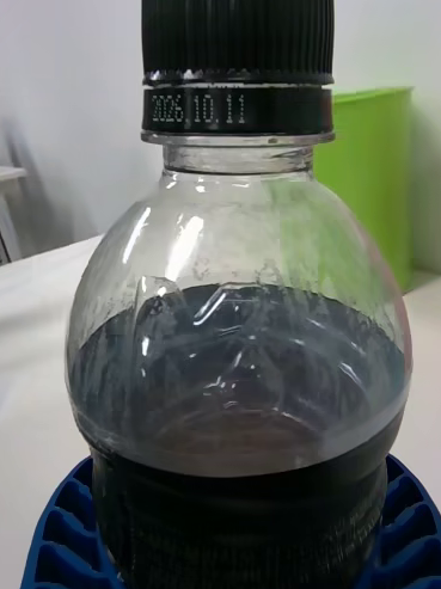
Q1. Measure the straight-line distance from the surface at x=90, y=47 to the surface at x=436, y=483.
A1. 47.7in

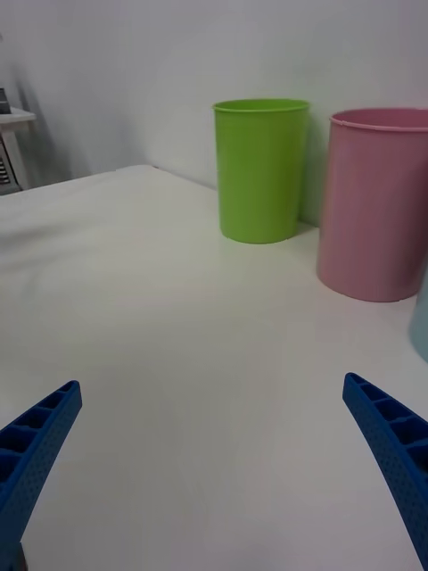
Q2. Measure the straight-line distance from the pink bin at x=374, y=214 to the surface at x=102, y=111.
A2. 46.0in

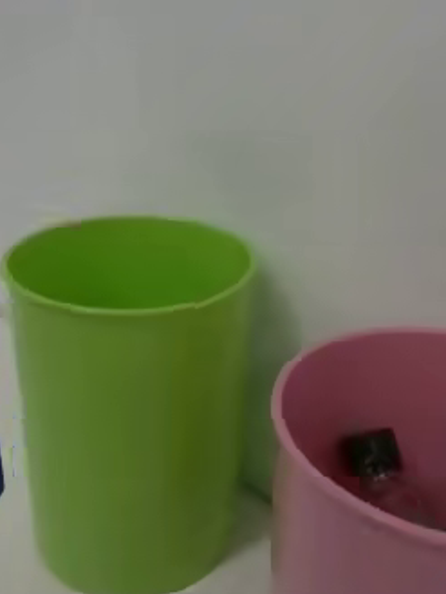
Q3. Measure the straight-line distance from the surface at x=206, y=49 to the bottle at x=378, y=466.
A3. 11.9in

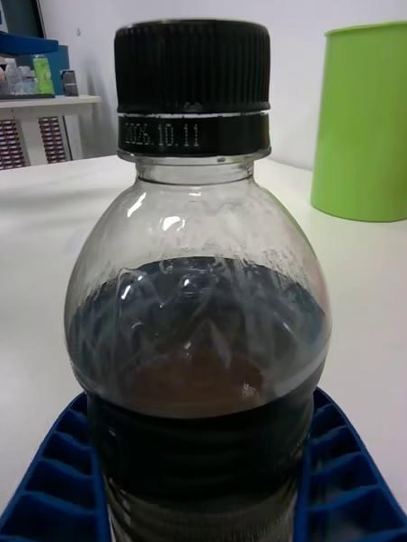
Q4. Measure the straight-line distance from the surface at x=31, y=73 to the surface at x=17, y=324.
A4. 67.2in

